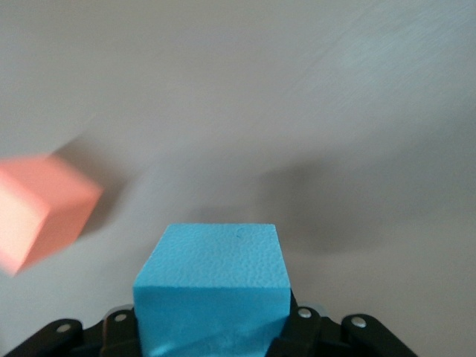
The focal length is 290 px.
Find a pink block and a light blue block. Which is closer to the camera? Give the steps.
Pink block: pixel (48, 200), depth ≈ 21.4 cm
Light blue block: pixel (212, 286), depth ≈ 10.1 cm
Depths: 10.1 < 21.4
Closer to the camera: light blue block
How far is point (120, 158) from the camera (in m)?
0.249
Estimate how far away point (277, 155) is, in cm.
22.1
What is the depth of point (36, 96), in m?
0.253
